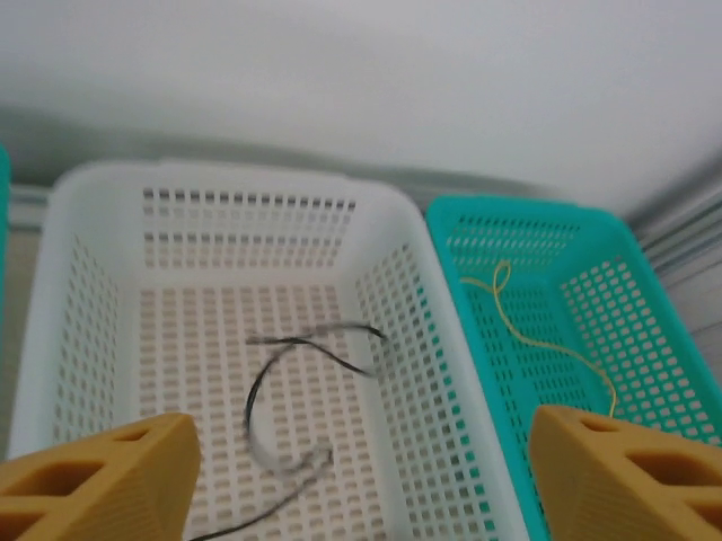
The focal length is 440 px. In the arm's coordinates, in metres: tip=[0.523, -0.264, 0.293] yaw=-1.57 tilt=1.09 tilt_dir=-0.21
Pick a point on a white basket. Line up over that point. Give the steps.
White basket: at (172, 262)
Where the gripper would land: (210, 518)
Error right in the picture ≈ -0.067 m
Error up in the picture ≈ 0.178 m
Picture right, in the arm's axes = (cos(yaw), sin(yaw)) = (cos(-1.57), sin(-1.57)) = (0.001, -1.000)
Picture up, in the arm's axes = (-sin(yaw), cos(yaw)) = (1.000, 0.001)
Move = error right × picture right + error up × picture up = -0.067 × (0.001, -1.000) + 0.178 × (1.000, 0.001) = (0.178, 0.067) m
New position = tip + move = (0.523, -0.264) + (0.178, 0.067) = (0.701, -0.197) m
Length of the move = √(0.178² + 0.067²) = 0.190 m
Lined up before moving (within 0.02 m)? 0.190 ≥ 0.02, so no
